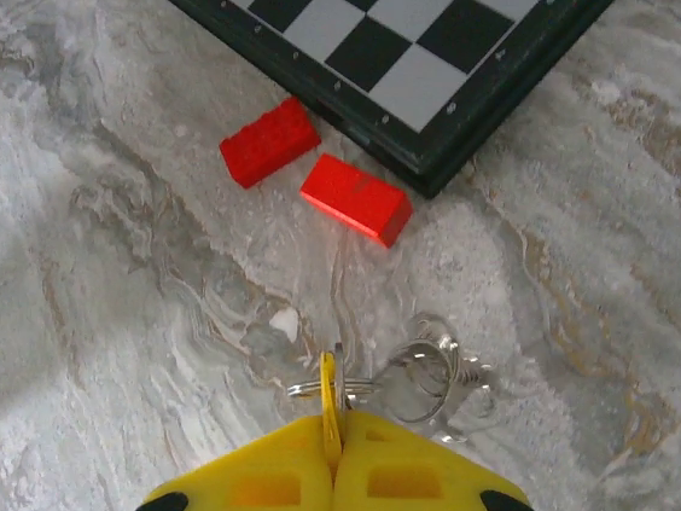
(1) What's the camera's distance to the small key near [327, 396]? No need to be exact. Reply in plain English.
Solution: The camera is 8 cm from the small key near [327, 396].
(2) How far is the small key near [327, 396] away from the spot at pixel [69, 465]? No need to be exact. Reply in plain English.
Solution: It comes to 33 cm.
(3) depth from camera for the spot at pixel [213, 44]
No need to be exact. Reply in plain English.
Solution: 38 cm from the camera.
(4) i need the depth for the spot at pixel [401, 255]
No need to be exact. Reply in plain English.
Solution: It's roughly 29 cm from the lens.
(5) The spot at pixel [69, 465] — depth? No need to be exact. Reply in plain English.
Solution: The spot at pixel [69, 465] sits about 32 cm away.
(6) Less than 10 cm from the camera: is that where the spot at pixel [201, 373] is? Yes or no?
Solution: No.
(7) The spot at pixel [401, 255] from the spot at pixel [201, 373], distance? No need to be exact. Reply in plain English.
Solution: My estimate is 15 cm.
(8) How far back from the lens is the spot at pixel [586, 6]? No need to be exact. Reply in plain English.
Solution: The spot at pixel [586, 6] sits about 27 cm away.
